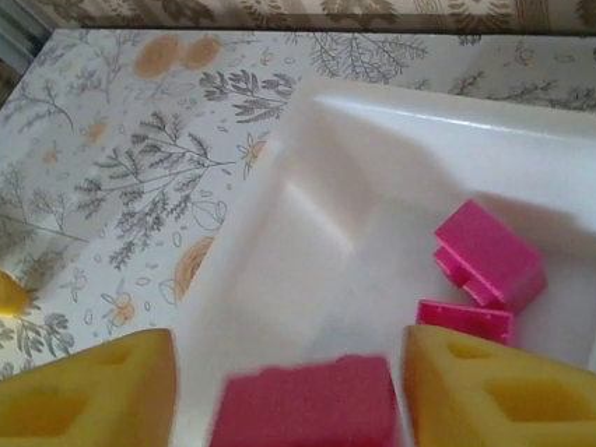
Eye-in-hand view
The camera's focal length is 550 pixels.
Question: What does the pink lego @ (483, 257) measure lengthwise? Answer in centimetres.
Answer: 4.0

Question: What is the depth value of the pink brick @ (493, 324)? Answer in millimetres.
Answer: 178

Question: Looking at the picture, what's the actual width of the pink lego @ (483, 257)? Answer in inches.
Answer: 1.0

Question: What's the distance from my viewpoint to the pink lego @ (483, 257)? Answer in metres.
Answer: 0.182

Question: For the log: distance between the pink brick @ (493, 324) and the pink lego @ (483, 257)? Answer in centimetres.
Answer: 2.2

